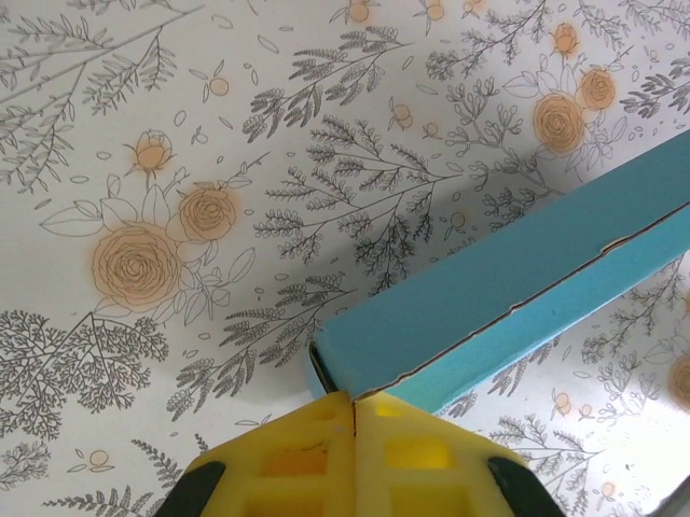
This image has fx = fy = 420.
Q1. Determine the distance from pixel (166, 108) to the box @ (507, 291). Reply in plain English.
A1. About 18.2cm apart.

Q2. How far from the camera would you say the box @ (507, 291) is? Reply in plain English.
A2. Estimated at 11.3cm.

Q3. Estimate how far from the lens pixel (70, 194) is. Reply in plain English.
A3. The camera is 19.4cm from pixel (70, 194).

Q4. Estimate the camera's range to pixel (293, 452). Reply in plain English.
A4. About 7.2cm.

